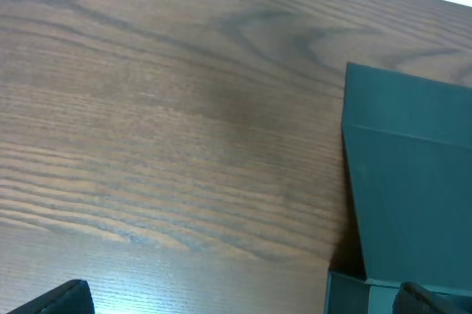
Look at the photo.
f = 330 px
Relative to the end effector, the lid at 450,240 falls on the right.
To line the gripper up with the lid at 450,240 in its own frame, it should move 19.8cm right and 11.2cm down.
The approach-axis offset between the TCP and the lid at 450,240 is 18.0cm.
